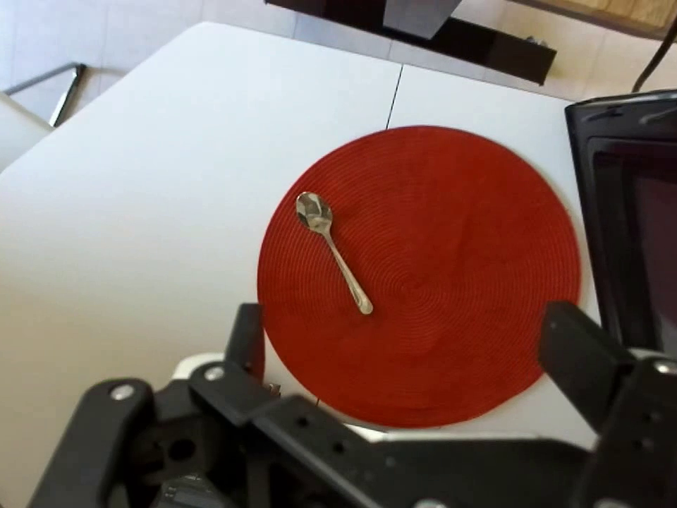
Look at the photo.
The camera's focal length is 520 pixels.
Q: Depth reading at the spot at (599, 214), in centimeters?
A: 55.8 centimeters
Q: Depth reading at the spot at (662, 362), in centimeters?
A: 12.2 centimeters
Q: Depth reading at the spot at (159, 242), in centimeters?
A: 62.3 centimeters
